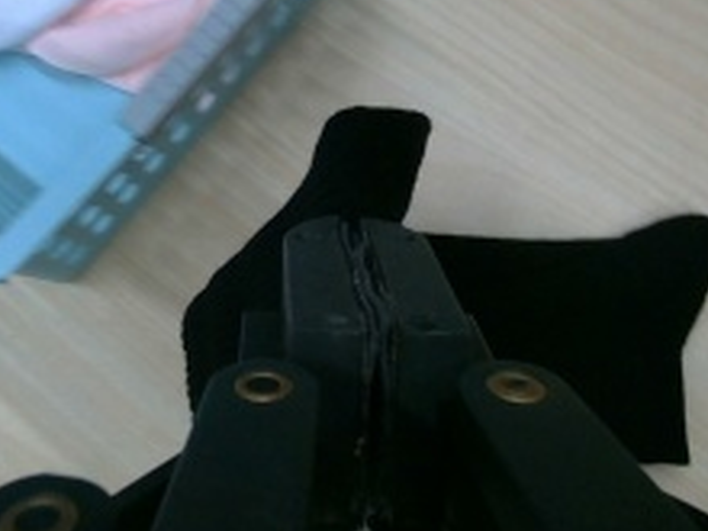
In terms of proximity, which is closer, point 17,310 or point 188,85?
point 188,85

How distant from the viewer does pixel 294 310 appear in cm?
8.4

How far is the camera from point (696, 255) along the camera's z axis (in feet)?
0.902

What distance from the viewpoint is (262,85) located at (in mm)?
284

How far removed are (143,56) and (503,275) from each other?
165 millimetres

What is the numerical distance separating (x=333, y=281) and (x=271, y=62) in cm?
21.4

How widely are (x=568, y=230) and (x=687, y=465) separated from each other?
0.094m

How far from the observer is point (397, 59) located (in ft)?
0.941

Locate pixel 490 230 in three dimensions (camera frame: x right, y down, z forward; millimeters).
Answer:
(52, -14, 278)

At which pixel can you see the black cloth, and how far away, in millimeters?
(574, 313), 273 millimeters

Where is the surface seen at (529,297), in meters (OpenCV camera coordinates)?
(0.066, 0.012, 0.274)

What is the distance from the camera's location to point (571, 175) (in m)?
0.282

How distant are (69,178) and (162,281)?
0.085 metres

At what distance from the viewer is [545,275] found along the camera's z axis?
27.5 cm

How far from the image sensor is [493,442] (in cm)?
6.5

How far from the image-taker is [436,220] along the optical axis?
27.8 cm

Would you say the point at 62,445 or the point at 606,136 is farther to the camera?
the point at 606,136

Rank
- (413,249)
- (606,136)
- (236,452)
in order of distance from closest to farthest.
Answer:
1. (236,452)
2. (413,249)
3. (606,136)
